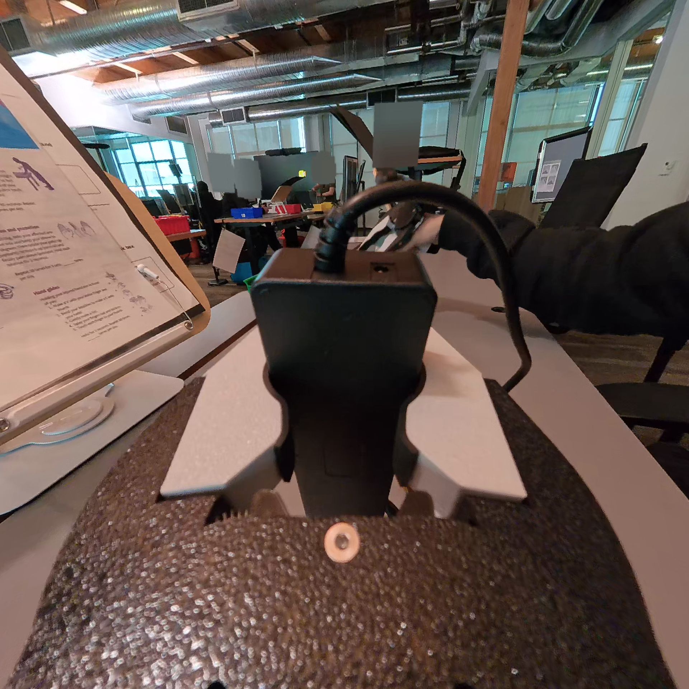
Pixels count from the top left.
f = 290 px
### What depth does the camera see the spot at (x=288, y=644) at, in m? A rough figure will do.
0.04 m

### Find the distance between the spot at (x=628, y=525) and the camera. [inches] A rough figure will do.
9 in

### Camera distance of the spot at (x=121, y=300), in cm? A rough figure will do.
33 cm

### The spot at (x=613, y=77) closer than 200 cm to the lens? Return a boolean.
false

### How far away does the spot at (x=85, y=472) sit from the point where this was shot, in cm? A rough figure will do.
30 cm

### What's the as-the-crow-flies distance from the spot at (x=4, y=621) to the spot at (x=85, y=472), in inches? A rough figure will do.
5 in

